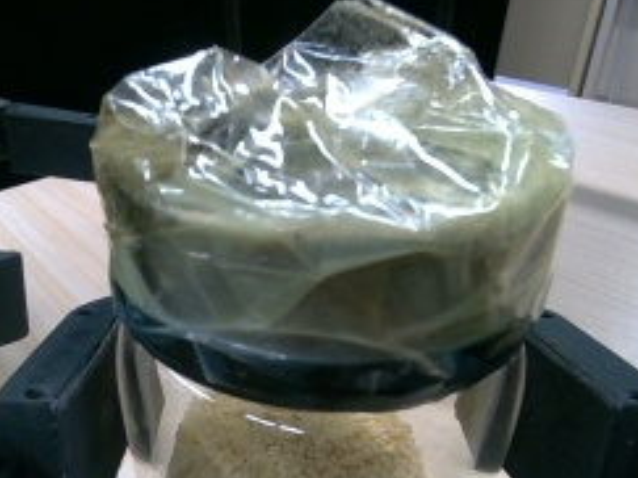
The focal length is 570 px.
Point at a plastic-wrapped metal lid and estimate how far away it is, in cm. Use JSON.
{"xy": [332, 182], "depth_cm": 4.2}
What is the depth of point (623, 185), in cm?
36.4
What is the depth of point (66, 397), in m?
0.067
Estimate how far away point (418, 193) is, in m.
0.041
